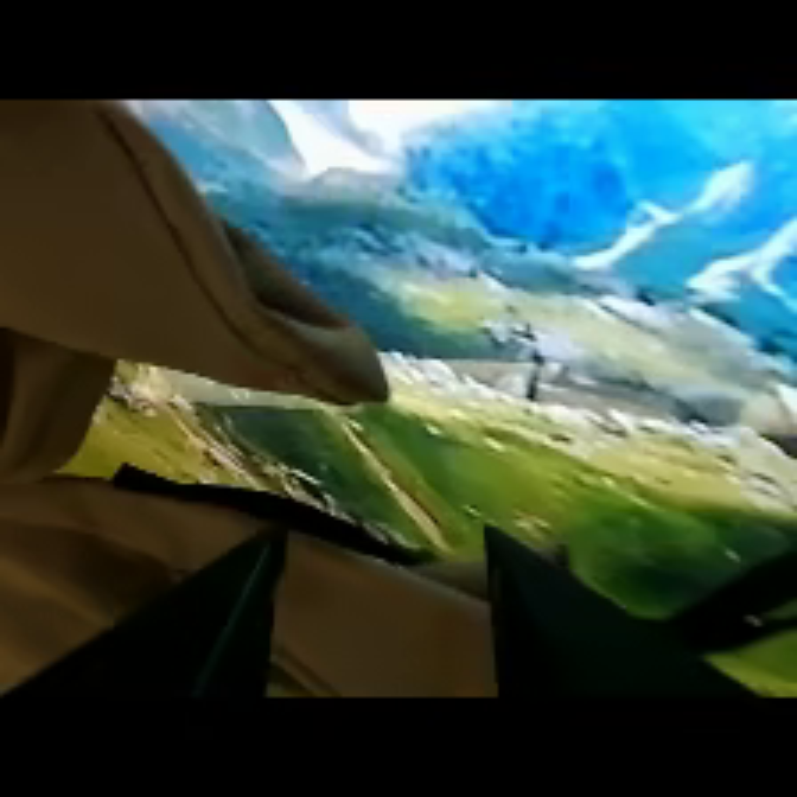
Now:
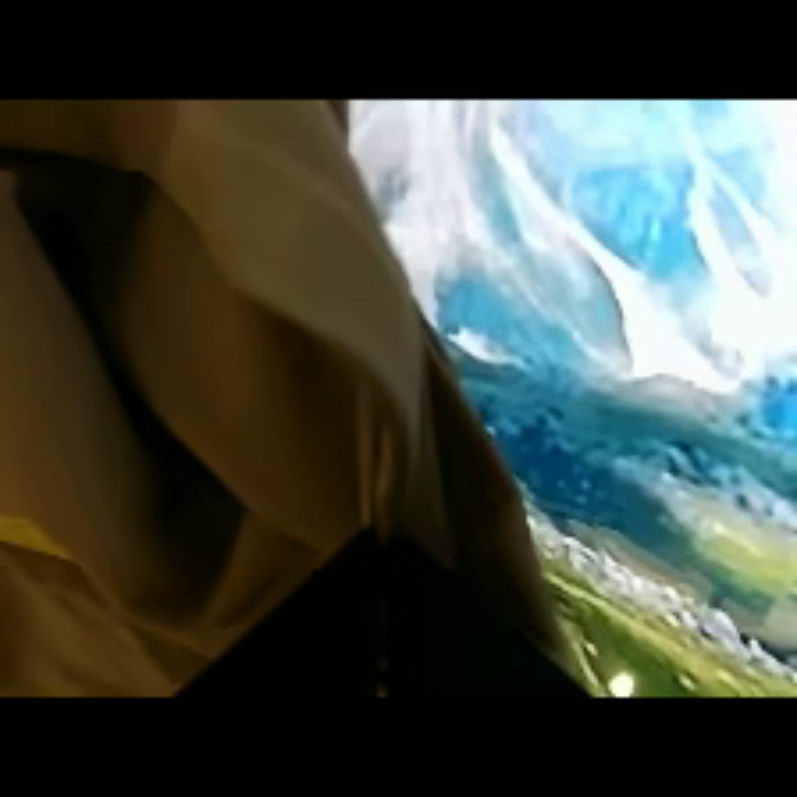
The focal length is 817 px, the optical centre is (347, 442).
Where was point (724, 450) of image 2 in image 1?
[395, 220]
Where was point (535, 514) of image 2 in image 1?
hidden
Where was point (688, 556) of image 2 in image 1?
[399, 320]
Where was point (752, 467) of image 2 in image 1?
[420, 229]
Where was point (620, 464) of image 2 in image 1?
[325, 256]
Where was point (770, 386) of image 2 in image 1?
[410, 156]
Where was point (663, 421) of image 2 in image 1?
[345, 209]
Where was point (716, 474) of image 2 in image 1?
[397, 243]
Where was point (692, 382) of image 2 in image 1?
[353, 168]
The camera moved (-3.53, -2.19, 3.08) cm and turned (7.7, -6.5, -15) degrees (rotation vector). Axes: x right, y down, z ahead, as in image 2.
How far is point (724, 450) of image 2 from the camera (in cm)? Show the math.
Match in image 1: (395, 220)
Lens distortion: small
Without the rotation = (395, 220) rotated by (-7.7, 6.5, 15) degrees = (527, 362)
Shift in x = 527 − 724 = -197 px
Pixels from centre = 527 − 347 = 180 px
Depth = (focal length × move right − pixels from centre × move ahead) / shift = (817 × (-3.53) − 180 × 3.08) / (-197) = (-2884.01 − 554.4) / (-197) = -3438.41 / (-197) = 17.5 cm
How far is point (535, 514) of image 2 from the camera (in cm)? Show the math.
Match in image 1: hidden, so can't triangulate
Depth ≈ 20.4 cm
